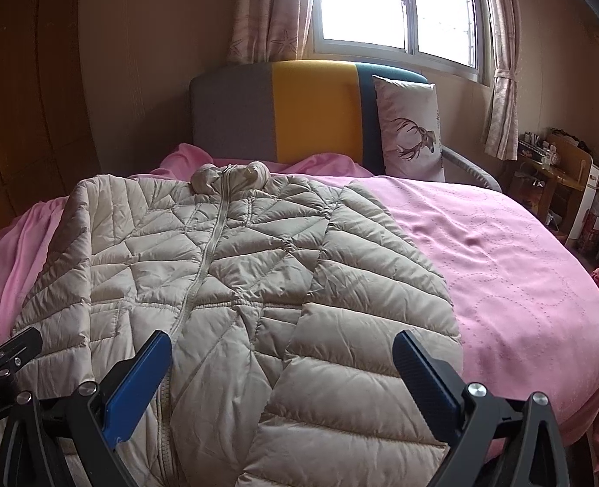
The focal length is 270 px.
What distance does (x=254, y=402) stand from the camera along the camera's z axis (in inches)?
6.02

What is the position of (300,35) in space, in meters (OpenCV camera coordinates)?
(0.024, -0.973, 0.964)

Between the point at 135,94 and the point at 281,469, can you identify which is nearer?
the point at 281,469

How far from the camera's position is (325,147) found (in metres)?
1.075

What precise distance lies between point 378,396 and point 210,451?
116 millimetres

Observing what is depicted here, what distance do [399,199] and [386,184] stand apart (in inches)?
2.85

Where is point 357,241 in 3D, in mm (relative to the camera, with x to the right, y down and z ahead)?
(55, -3, 247)

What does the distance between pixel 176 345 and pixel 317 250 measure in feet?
0.556

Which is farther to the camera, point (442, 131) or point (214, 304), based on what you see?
point (442, 131)

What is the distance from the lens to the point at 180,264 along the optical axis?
0.280m

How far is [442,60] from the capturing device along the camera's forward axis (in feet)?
3.722

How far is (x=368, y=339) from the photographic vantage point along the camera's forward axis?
0.560 ft

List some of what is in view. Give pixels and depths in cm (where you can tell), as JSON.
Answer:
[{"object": "deer-print pillow", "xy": [411, 130], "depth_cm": 95.1}, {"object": "jacket", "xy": [212, 264], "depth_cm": 28.5}, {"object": "cluttered wooden shelf", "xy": [558, 173]}]

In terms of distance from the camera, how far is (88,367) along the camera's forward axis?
0.463ft

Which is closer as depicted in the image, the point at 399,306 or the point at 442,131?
the point at 399,306

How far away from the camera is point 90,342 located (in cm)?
16.7

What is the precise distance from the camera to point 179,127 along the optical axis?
4.078 feet

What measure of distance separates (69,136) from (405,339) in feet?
5.490
